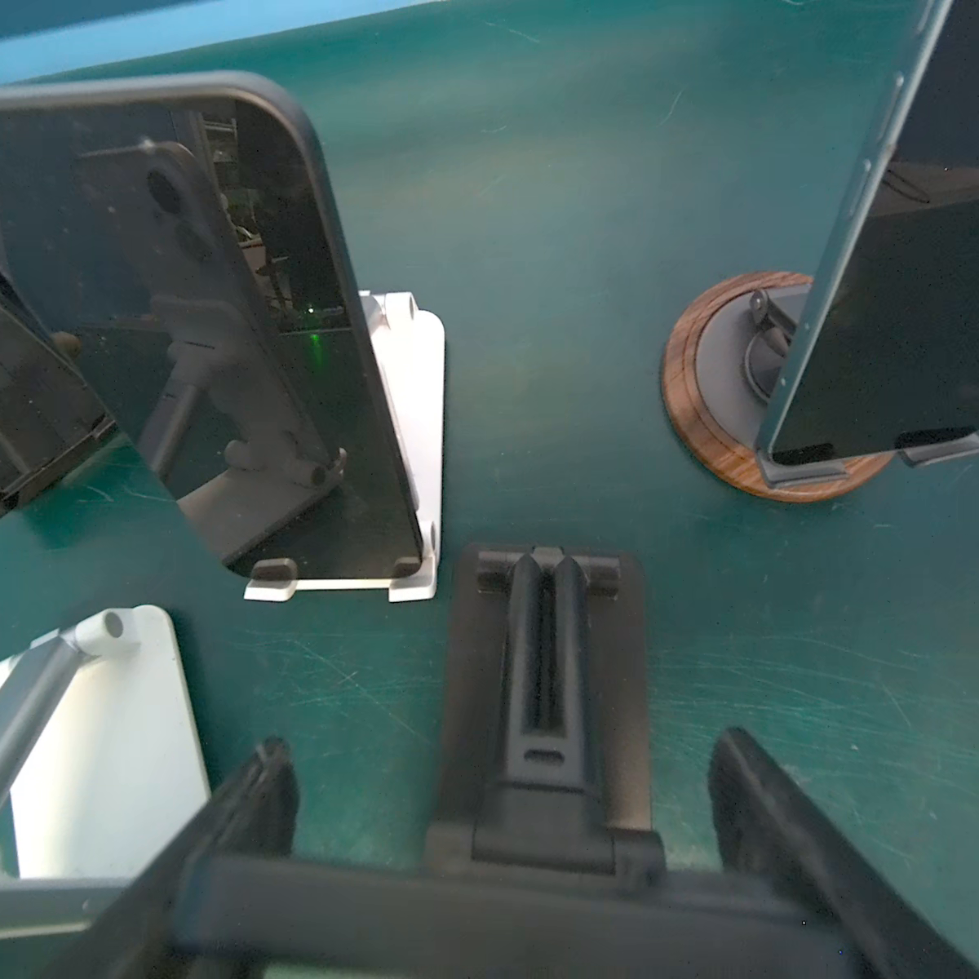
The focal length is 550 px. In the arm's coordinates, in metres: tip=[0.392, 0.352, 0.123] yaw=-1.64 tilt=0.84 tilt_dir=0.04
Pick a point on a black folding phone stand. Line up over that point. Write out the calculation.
Black folding phone stand: at (543, 892)
Going straight down, the gripper lands at: (499, 745)
Offset right in the image ≈ 0.011 m
Offset up in the image ≈ -0.005 m
Image right, in the arm's axes = (cos(yaw), sin(yaw)) = (cos(-1.64), sin(-1.64)) = (-0.069, -0.998)
Image up, in the arm's axes = (-sin(yaw), cos(yaw)) = (0.998, -0.069)
Move = offset right × image right + offset up × image up = 0.011 × (-0.069, -0.998) + (-0.005) × (0.998, -0.069) = (-0.006, -0.011) m
New position = tip + move = (0.392, 0.352) + (-0.006, -0.011) = (0.386, 0.341) m
Distance to move = √((-0.006)² + (-0.011)²) = 0.013 m
Lined up before moving (within 0.02 m)? 0.013 < 0.02, so yes
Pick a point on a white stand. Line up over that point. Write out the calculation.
White stand: at (407, 331)
Going straight down, the gripper lands at: (499, 745)
Offset right in the image ≈ -0.042 m
Offset up in the image ≈ 0.139 m
Image right, in the arm's axes = (cos(yaw), sin(yaw)) = (cos(-1.64), sin(-1.64)) = (-0.069, -0.998)
Image up, in the arm's axes = (-sin(yaw), cos(yaw)) = (0.998, -0.069)
Move = offset right × image right + offset up × image up = -0.042 × (-0.069, -0.998) + 0.139 × (0.998, -0.069) = (0.142, 0.032) m
New position = tip + move = (0.392, 0.352) + (0.142, 0.032) = (0.534, 0.384) m
Distance to move = √(0.142² + 0.032²) = 0.146 m
Lined up before moving (within 0.02 m)? 0.146 ≥ 0.02, so no
